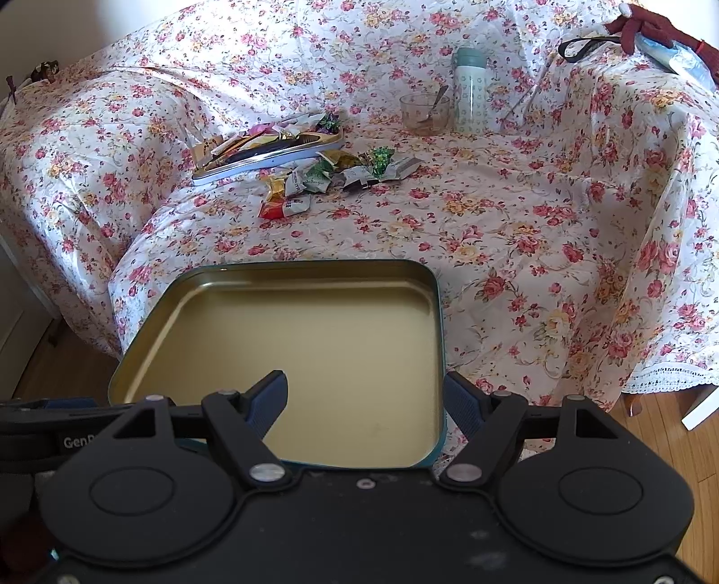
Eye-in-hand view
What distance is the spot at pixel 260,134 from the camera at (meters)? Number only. 0.603
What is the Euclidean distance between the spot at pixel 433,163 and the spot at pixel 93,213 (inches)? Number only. 23.4
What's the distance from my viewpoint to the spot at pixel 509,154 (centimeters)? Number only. 52.0
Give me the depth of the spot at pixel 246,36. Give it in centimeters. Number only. 50.4
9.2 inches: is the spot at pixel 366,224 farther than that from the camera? yep
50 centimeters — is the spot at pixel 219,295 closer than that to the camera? yep
